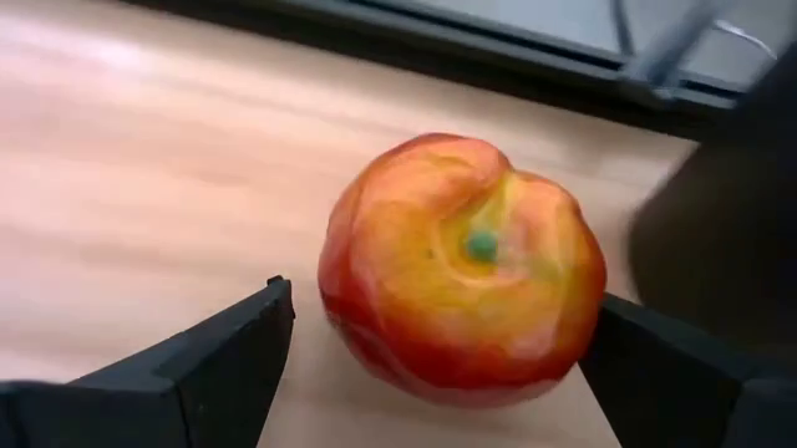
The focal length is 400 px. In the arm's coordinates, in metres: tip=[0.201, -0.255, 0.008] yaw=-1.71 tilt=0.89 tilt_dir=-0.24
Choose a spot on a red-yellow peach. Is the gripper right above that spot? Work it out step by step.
Red-yellow peach: at (463, 266)
Where the gripper would land: (436, 295)
Gap right in the picture ≈ -0.004 m
Gap up in the picture ≈ -0.009 m (measured parallel to the ground, though from here the point appears above the landing spot)
Picture right, in the arm's axes = (cos(yaw), sin(yaw)) = (cos(-1.71), sin(-1.71)) = (-0.139, -0.990)
Picture up, in the arm's axes = (-sin(yaw), cos(yaw)) = (0.990, -0.139)
Move = gap right · picture right + gap up · picture up = -0.004 · (-0.139, -0.990) + (-0.009) · (0.990, -0.139) = (-0.008, 0.005) m
New position = tip + move = (0.201, -0.255) + (-0.008, 0.005) = (0.193, -0.250) m
Length of the move = √((-0.008)² + 0.005²) = 0.009 m
Lined up (within 0.02 m)? 0.009 < 0.02, so yes
